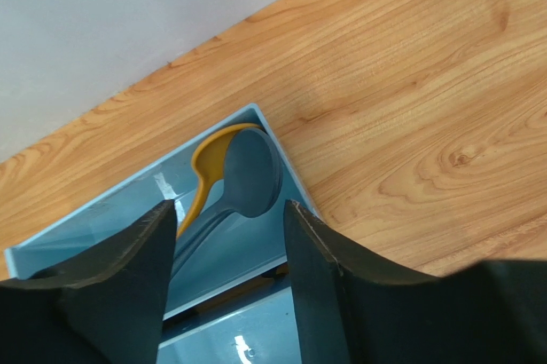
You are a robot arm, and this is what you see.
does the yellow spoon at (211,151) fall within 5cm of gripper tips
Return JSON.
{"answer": true}

